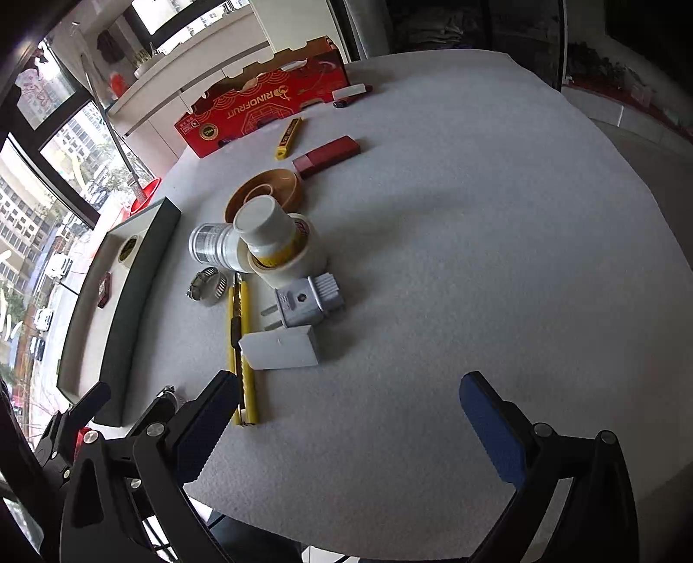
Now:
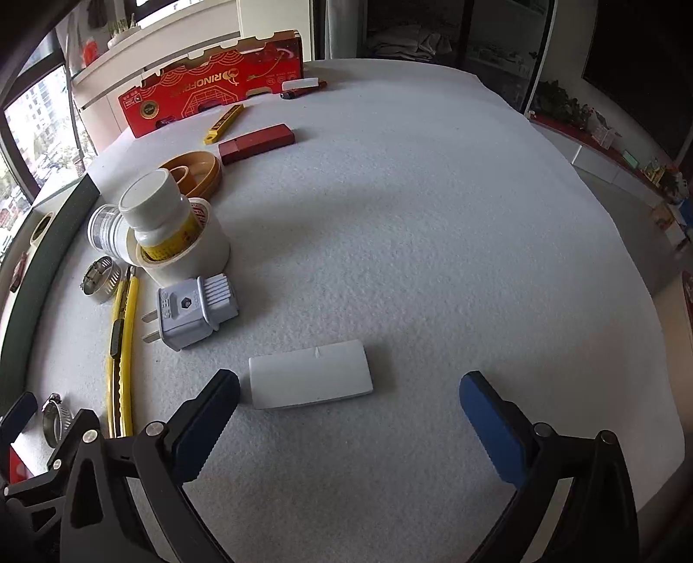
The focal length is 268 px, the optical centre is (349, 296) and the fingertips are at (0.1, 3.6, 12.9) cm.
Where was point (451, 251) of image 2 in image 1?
[514, 244]
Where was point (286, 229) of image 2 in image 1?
[371, 233]
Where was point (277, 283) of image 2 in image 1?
[371, 277]
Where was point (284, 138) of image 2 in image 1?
[352, 150]
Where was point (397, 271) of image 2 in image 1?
[470, 263]
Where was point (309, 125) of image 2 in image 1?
[369, 133]
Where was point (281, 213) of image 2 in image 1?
[365, 219]
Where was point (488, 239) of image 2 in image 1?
[543, 231]
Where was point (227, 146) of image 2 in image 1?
[301, 162]
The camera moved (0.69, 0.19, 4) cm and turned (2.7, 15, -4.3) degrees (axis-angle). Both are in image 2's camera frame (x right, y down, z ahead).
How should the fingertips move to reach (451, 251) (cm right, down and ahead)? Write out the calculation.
Match in image 1: (514, 244)
Lens distortion: too large to triangulate
Depth: about 14.9 cm
Right of the camera: about 6.0 cm
Down from the camera: about -2.6 cm
Offset = (right, down, depth) - fingertips = (6.0, -2.6, 14.9) - (0.1, 3.6, 12.9) = (5.9, -6.2, 2.0) cm
Would the fingertips close on that exact spot? no
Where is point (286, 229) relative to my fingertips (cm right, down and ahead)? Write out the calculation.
Match in image 1: (371, 233)
Lens distortion: too large to triangulate
Depth: about 15.6 cm
Right of the camera: about -3.8 cm
Down from the camera: about -4.1 cm
Offset = (right, down, depth) - fingertips = (-3.8, -4.1, 15.6) - (0.1, 3.6, 12.9) = (-3.9, -7.7, 2.7) cm
Would the fingertips close on that exact spot? no
